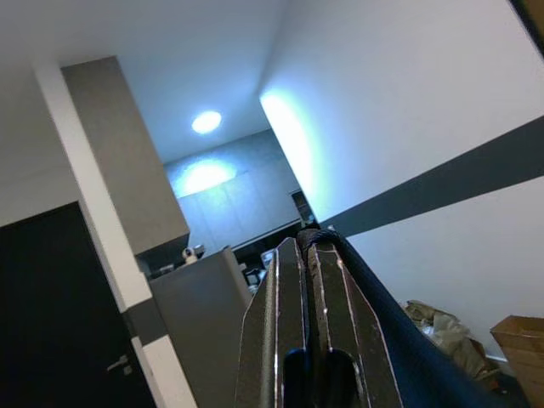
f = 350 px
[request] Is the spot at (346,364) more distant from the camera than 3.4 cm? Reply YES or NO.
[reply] YES.
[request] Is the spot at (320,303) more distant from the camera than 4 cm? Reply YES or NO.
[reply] YES.
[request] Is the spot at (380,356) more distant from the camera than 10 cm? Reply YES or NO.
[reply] NO.
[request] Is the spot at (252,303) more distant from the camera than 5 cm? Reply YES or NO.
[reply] YES.
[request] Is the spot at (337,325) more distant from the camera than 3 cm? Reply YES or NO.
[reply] YES.
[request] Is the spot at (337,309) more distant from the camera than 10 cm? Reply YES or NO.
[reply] NO.
